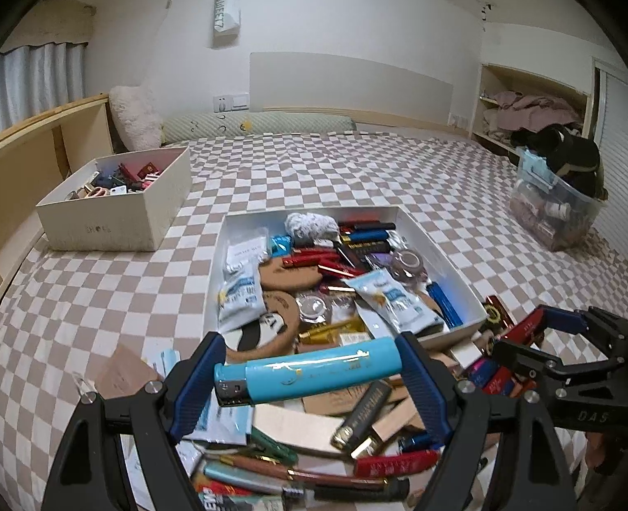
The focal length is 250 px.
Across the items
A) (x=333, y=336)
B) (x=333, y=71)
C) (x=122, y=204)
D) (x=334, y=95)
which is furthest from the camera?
(x=334, y=95)

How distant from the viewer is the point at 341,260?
359 mm

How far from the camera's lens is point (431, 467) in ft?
0.49

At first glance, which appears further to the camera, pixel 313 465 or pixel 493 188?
pixel 493 188

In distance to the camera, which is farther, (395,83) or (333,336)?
(395,83)

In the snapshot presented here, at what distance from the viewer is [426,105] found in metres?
1.20

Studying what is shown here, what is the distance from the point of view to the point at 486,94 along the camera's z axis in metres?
1.11

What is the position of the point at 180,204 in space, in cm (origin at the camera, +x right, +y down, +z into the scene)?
(-29.8, -11.9, 50.5)

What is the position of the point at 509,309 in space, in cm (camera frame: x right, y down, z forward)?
(31.4, 8.1, 30.9)

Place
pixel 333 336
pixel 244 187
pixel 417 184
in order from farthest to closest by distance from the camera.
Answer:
pixel 417 184 > pixel 244 187 > pixel 333 336

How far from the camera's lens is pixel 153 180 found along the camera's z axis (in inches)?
17.32

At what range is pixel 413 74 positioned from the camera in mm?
1060

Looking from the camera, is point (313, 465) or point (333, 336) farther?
point (333, 336)

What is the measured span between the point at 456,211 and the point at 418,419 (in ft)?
1.73

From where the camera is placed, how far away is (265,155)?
0.77m

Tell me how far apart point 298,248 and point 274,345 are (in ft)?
0.58

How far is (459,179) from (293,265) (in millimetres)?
734

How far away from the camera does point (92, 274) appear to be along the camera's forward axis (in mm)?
305

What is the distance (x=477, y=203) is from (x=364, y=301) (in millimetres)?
571

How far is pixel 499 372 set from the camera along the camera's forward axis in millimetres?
212

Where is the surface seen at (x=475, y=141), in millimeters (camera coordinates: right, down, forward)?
(1122, -806, 1360)

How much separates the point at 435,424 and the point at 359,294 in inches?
9.09

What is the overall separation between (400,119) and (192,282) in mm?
1386
